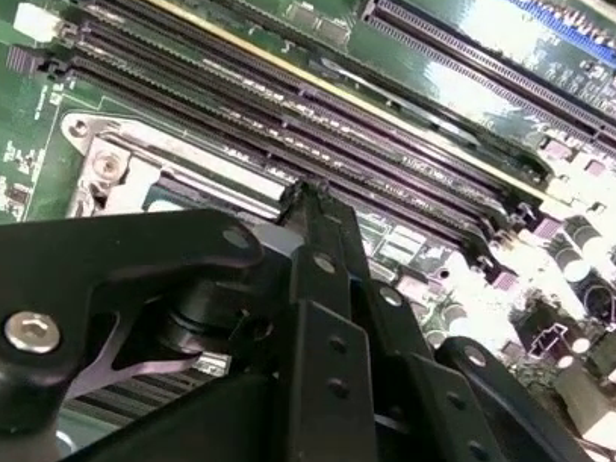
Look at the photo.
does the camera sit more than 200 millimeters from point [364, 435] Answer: No
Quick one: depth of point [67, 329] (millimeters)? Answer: Judging by eye, point [67, 329] is 74 millimeters from the camera.
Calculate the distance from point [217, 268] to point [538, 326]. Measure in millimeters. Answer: The actual distance between point [217, 268] and point [538, 326] is close to 145 millimeters.
